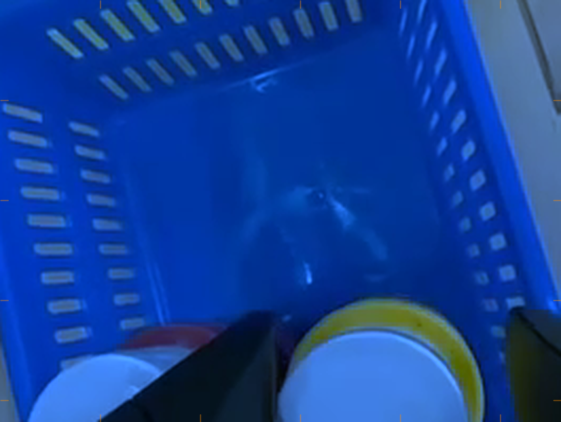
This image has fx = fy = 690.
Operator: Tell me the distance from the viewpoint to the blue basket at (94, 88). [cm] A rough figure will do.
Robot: 20 cm
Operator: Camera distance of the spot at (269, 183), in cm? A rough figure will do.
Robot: 20 cm
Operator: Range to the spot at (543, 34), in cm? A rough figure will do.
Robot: 19 cm
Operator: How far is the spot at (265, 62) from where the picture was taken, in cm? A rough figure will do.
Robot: 20 cm
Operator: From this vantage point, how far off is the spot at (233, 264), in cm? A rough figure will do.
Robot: 20 cm
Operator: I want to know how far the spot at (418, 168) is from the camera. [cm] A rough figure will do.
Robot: 19 cm
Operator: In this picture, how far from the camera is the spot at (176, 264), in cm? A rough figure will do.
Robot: 20 cm
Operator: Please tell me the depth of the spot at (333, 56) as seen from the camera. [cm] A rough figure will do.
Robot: 20 cm
